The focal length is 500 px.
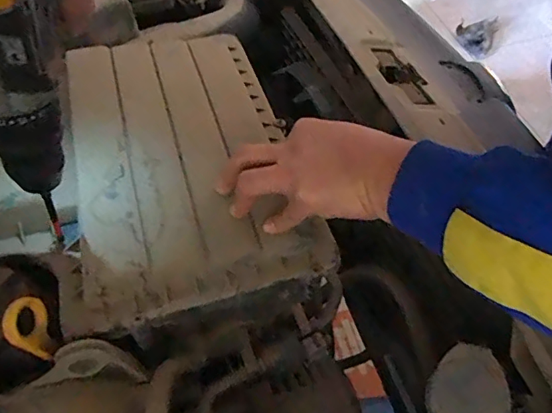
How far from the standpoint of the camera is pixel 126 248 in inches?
14.93

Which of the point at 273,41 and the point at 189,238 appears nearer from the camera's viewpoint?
the point at 189,238

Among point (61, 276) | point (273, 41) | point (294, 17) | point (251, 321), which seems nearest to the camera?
point (61, 276)

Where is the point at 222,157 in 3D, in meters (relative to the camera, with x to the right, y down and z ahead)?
(-0.048, -0.046, 0.451)

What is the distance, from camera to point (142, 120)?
469 mm

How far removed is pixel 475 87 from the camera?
0.65 metres

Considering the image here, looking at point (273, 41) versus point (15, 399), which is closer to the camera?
point (15, 399)

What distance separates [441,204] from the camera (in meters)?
0.29

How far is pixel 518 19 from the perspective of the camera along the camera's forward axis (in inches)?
84.42

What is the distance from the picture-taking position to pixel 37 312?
1.200 feet

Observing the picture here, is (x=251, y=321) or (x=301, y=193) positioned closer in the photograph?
(x=301, y=193)

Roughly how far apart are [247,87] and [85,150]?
0.19 meters

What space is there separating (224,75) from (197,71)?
1.19 inches

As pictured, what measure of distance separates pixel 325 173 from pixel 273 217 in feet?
0.22

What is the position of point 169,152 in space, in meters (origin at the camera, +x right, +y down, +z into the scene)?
(-0.095, -0.050, 0.445)

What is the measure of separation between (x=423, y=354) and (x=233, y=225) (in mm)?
337

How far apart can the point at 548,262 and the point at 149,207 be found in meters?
0.29

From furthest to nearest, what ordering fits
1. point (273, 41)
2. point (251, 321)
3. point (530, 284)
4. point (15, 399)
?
point (273, 41) > point (251, 321) > point (15, 399) > point (530, 284)

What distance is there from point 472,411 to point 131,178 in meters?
0.32

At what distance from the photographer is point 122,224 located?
1.283ft

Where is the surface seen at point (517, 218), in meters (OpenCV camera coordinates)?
(0.130, 0.006, 0.262)

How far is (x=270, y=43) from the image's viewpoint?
916 millimetres

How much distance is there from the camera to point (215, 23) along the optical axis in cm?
70.2
